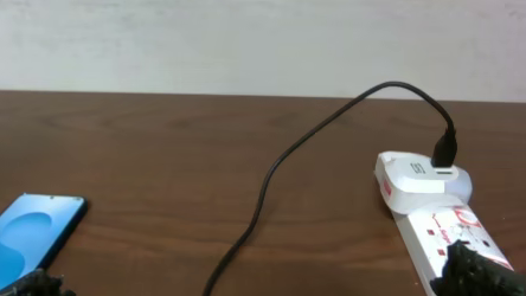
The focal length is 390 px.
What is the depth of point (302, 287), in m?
0.30
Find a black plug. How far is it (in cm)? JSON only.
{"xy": [446, 148], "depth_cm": 32.5}
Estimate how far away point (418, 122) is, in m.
0.53
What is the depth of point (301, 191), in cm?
40.1
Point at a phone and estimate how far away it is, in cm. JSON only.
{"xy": [17, 246], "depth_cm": 32.2}
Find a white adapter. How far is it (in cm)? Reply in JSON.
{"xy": [424, 191], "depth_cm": 31.6}
